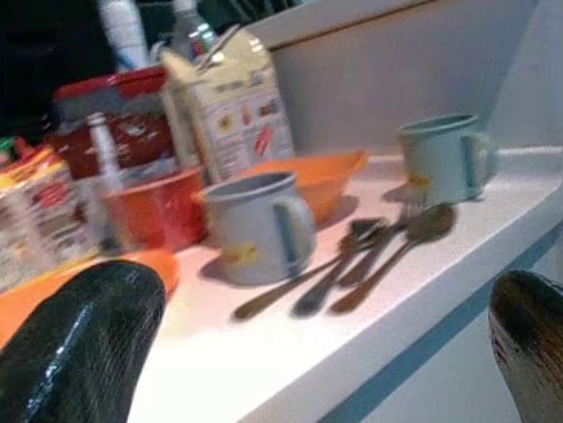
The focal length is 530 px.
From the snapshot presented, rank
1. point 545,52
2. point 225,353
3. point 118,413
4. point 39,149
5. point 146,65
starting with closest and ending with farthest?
point 118,413 < point 225,353 < point 545,52 < point 39,149 < point 146,65

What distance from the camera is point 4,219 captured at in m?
0.573

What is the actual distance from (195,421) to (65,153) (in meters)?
0.475

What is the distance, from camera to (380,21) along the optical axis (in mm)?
615

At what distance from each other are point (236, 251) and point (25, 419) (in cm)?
37.6

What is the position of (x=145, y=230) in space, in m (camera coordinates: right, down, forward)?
(-0.150, 0.022, 0.578)

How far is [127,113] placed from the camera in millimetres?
727

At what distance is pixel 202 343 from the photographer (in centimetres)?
35.3

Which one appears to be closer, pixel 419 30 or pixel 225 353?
pixel 225 353

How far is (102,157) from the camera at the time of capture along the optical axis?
0.650m

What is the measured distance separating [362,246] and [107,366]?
399mm

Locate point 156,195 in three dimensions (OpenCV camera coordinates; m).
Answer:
(-0.134, -0.016, 0.568)

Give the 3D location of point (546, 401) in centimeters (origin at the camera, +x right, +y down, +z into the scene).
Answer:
(4.2, 3.0, 8.1)

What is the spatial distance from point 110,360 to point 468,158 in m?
0.495

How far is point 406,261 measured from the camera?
0.415 metres

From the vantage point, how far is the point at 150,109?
0.729m

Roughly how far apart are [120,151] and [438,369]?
1.495 ft

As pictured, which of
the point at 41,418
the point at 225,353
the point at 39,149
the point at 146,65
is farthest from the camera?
the point at 146,65

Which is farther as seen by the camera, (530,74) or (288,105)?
(288,105)

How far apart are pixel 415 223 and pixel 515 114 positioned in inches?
6.73

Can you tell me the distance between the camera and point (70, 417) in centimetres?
6.4

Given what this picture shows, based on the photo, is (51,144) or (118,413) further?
(51,144)

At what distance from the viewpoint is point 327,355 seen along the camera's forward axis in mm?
304
